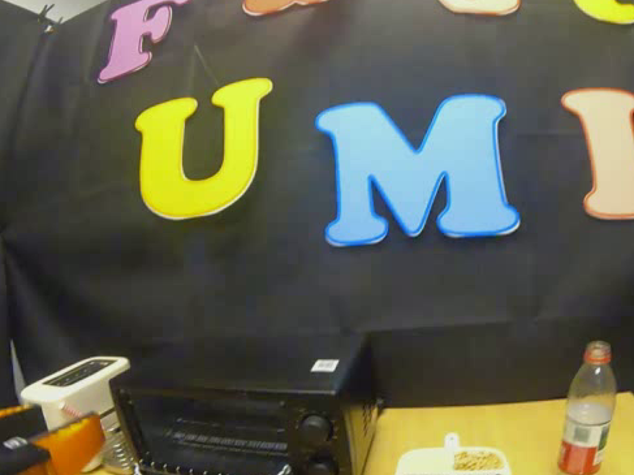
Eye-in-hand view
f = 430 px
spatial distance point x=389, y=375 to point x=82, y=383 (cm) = 53.0
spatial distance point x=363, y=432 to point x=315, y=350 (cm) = 14.8
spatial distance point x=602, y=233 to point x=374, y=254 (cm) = 41.5
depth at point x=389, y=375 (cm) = 69.2
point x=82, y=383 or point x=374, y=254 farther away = point x=374, y=254
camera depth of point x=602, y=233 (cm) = 61.8
